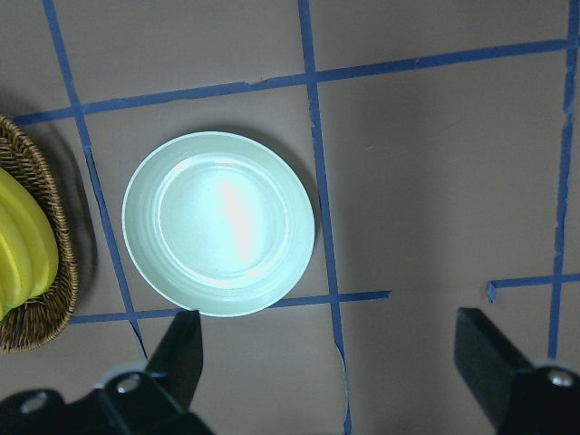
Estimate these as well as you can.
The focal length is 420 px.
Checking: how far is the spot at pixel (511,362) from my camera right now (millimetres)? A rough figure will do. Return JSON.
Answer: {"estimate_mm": 109}
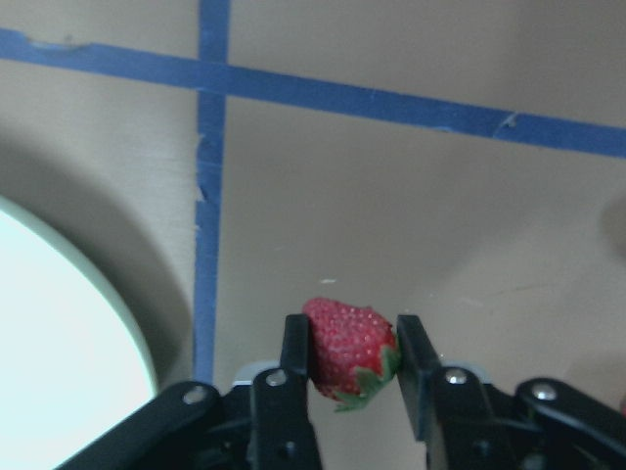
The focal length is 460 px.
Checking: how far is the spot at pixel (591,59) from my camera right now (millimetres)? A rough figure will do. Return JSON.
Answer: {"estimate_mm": 142}
